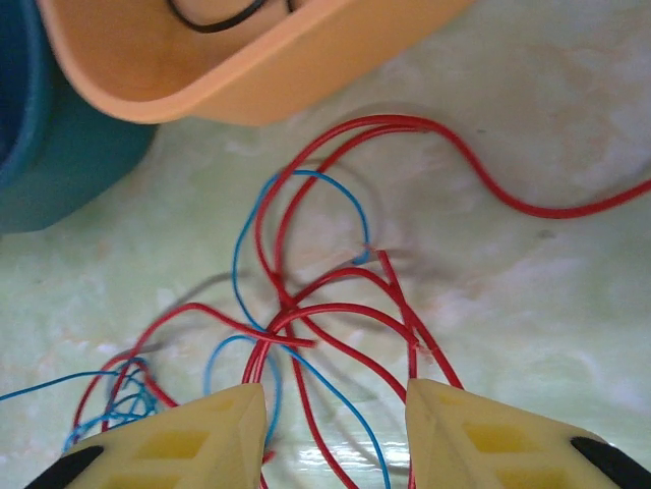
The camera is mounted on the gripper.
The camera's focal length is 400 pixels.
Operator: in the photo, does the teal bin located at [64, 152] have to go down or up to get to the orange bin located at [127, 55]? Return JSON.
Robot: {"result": "up"}
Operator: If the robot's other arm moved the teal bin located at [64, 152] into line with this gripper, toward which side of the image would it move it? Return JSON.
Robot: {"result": "right"}
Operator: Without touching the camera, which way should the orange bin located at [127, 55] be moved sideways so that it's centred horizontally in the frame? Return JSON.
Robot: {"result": "right"}
